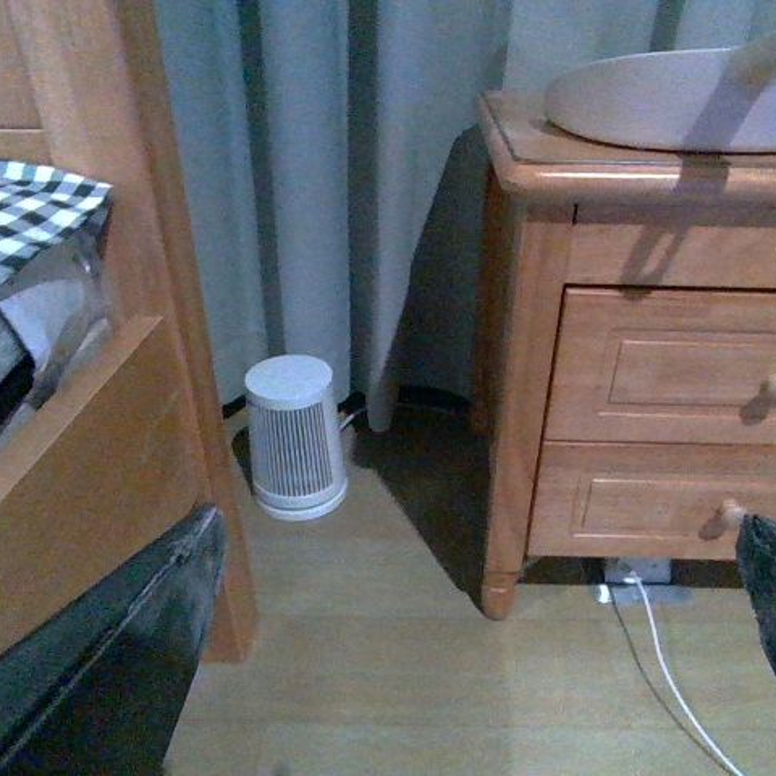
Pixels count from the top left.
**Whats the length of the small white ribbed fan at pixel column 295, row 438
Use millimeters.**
About 221 mm

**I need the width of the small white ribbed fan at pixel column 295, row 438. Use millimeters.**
About 119 mm

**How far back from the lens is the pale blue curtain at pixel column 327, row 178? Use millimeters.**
About 763 mm

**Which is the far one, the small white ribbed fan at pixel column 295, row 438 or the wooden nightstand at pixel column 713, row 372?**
The small white ribbed fan

